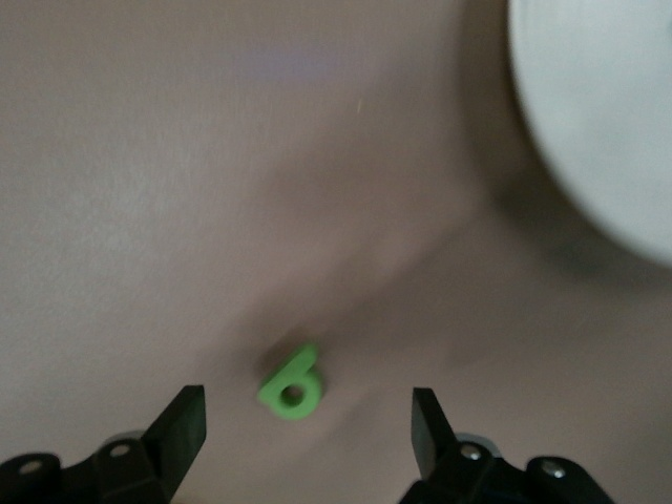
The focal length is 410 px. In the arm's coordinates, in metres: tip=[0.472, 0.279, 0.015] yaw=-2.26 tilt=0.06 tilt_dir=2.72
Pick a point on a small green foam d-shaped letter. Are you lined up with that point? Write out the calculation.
Small green foam d-shaped letter: at (290, 391)
Spot straight below the gripper: (313, 380)
Error right in the picture ≈ -0.011 m
Error up in the picture ≈ -0.007 m
Picture right, in the arm's axes = (cos(yaw), sin(yaw)) = (cos(-2.26), sin(-2.26)) = (-0.636, -0.772)
Picture up, in the arm's axes = (-sin(yaw), cos(yaw)) = (0.772, -0.636)
Move = error right · picture right + error up · picture up = -0.011 · (-0.636, -0.772) + (-0.007) · (0.772, -0.636) = (0.002, 0.013) m
New position = tip + move = (0.472, 0.279) + (0.002, 0.013) = (0.474, 0.292) m
Distance to move = √(0.002² + 0.013²) = 0.013 m
Lined up (within 0.02 m)? 0.013 < 0.02, so yes
